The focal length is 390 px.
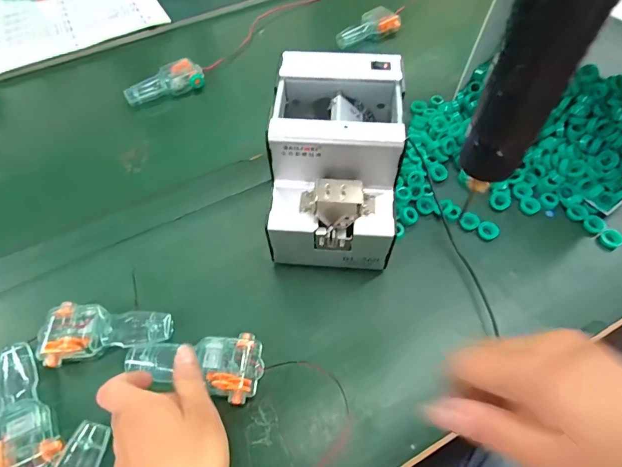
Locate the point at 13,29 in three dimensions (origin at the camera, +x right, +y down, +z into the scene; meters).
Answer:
(-0.586, -0.401, 0.764)

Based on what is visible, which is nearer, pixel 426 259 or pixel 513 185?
pixel 426 259

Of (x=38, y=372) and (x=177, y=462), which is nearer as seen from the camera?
(x=177, y=462)

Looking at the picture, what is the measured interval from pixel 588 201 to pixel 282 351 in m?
0.404

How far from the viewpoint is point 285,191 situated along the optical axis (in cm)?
39.8

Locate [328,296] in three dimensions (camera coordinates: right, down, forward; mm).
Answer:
(20, 72, 450)

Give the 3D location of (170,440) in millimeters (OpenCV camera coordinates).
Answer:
(-91, 133, 252)

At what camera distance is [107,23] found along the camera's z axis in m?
0.743

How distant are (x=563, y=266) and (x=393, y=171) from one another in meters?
0.240

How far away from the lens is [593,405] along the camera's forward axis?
212mm

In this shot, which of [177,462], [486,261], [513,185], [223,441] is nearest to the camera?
[177,462]

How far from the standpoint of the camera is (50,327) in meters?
0.381

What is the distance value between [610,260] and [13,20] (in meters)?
1.101

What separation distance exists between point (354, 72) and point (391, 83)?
0.039 meters

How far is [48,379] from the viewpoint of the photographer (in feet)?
1.225

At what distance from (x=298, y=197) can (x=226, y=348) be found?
0.162 meters

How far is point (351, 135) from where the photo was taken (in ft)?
1.155

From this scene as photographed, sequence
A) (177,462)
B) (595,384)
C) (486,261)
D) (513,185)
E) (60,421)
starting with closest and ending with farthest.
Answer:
1. (595,384)
2. (177,462)
3. (60,421)
4. (486,261)
5. (513,185)

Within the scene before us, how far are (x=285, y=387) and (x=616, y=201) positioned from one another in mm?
429

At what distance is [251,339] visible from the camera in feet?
1.235

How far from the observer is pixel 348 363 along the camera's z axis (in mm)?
442

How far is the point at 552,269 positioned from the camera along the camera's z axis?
0.443 meters

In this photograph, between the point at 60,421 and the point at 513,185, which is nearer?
the point at 60,421
